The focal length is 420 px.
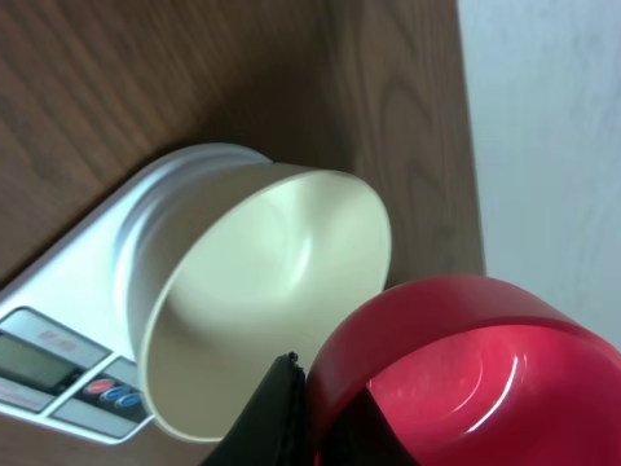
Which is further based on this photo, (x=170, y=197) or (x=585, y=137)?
(x=585, y=137)

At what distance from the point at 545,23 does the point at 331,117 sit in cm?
19.6

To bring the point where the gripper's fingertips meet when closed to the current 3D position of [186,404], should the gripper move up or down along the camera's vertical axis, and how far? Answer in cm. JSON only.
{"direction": "down", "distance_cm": 6.0}

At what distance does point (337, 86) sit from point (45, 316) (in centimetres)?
24.7

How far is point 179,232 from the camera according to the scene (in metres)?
0.189

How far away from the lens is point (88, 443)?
1.019 feet

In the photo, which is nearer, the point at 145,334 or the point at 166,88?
the point at 145,334

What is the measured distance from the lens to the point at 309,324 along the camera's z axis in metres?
0.306

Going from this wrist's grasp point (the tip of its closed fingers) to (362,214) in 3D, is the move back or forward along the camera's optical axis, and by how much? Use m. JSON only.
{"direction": "forward", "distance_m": 0.169}

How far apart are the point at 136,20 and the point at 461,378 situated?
0.223 m

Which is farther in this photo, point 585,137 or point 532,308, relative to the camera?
point 585,137

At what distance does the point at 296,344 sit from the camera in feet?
0.985

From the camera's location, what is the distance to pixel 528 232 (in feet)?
1.863

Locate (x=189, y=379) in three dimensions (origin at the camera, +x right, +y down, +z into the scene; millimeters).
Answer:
(-72, 87, 249)

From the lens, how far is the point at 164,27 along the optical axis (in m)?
0.226

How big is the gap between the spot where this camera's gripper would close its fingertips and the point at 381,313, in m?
0.025

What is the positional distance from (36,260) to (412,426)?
0.719 feet

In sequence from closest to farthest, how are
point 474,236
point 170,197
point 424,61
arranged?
point 170,197
point 424,61
point 474,236

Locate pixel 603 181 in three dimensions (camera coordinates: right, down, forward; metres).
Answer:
(0.299, -0.052, 0.420)

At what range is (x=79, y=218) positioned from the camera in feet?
0.784

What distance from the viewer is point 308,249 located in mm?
309

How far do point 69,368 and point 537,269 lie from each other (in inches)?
23.62

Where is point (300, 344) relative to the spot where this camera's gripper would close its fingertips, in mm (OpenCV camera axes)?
(-7, 46, 205)

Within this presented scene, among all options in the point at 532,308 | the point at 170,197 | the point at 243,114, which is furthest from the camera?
the point at 243,114

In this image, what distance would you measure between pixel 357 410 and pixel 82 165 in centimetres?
21.8

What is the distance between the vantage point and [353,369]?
0.074m

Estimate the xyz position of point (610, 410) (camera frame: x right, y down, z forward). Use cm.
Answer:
(6.8, 4.0, 9.4)
